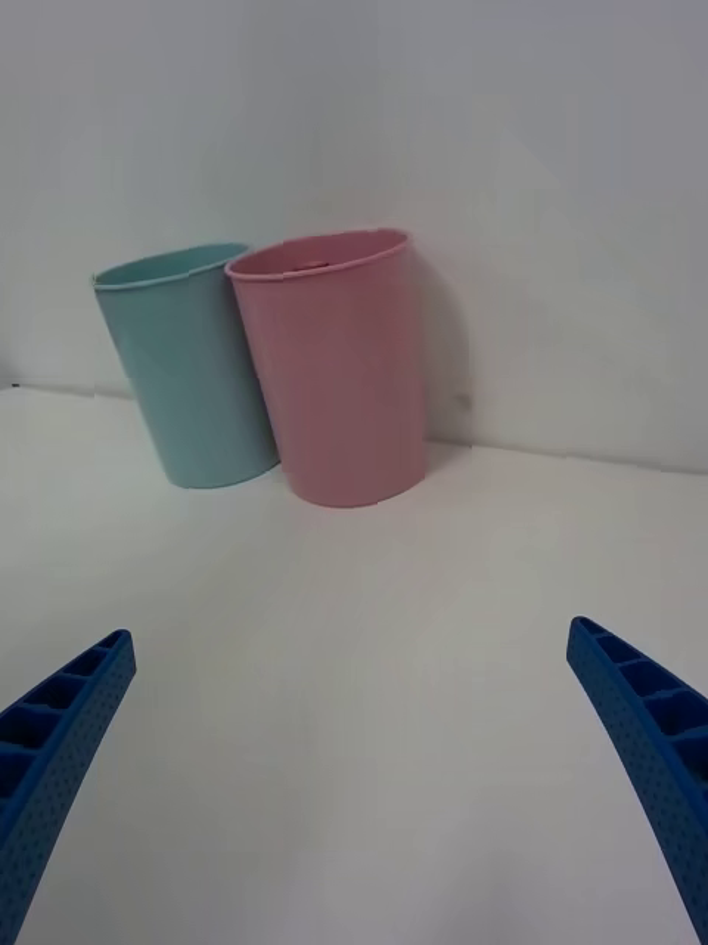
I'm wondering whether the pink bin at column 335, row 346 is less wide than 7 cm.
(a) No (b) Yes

a

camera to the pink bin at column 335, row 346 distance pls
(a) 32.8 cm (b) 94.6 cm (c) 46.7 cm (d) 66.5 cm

c

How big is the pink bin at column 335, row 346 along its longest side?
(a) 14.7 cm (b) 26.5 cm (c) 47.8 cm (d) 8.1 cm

b

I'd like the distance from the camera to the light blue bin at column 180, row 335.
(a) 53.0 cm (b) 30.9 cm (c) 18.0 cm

a

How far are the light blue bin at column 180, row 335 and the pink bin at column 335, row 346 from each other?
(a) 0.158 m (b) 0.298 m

a

